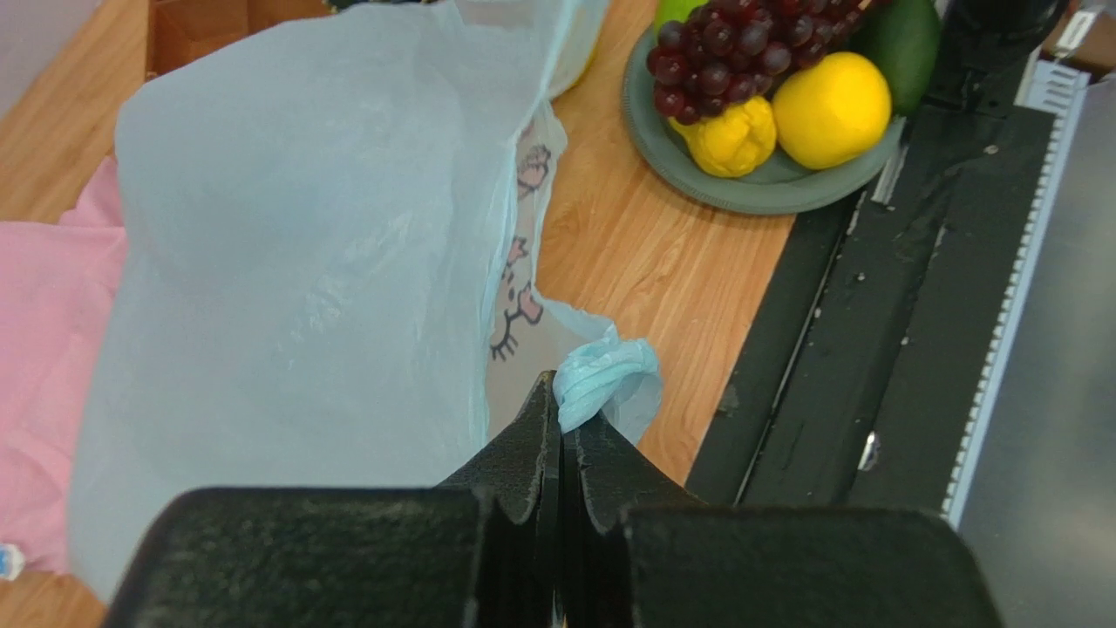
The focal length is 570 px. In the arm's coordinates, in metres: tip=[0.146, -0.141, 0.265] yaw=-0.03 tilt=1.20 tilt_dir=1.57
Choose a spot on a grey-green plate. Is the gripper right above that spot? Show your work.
Grey-green plate: at (785, 188)
Going straight down, the gripper lands at: (599, 464)
Offset right in the image: about 0.143 m
Offset up in the image: about 0.200 m
Image right, in the arm's axes = (cos(yaw), sin(yaw)) = (cos(-0.03), sin(-0.03)) = (1.000, -0.030)
Image up, in the arm's axes = (-sin(yaw), cos(yaw)) = (0.030, 1.000)
Move = offset right * image right + offset up * image up = 0.143 * (1.000, -0.030) + 0.200 * (0.030, 1.000) = (0.149, 0.196) m
Target = tip + move = (0.146, -0.141) + (0.149, 0.196) = (0.295, 0.055) m
Length of the move = sqrt(0.149^2 + 0.196^2) = 0.246 m
Lined up (within 0.02 m)? 0.246 >= 0.02, so no
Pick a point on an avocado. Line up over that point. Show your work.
Avocado: at (896, 40)
Going straight down, the gripper lands at: (599, 464)
Offset right in the image: about 0.216 m
Offset up in the image: about 0.285 m
Image right, in the arm's axes = (cos(yaw), sin(yaw)) = (cos(-0.03), sin(-0.03)) = (1.000, -0.030)
Image up, in the arm's axes = (-sin(yaw), cos(yaw)) = (0.030, 1.000)
Move = offset right * image right + offset up * image up = 0.216 * (1.000, -0.030) + 0.285 * (0.030, 1.000) = (0.225, 0.279) m
Target = tip + move = (0.146, -0.141) + (0.225, 0.279) = (0.371, 0.138) m
Length of the move = sqrt(0.225^2 + 0.279^2) = 0.358 m
Lined up to begin with (within 0.02 m)? 0.358 >= 0.02, so no
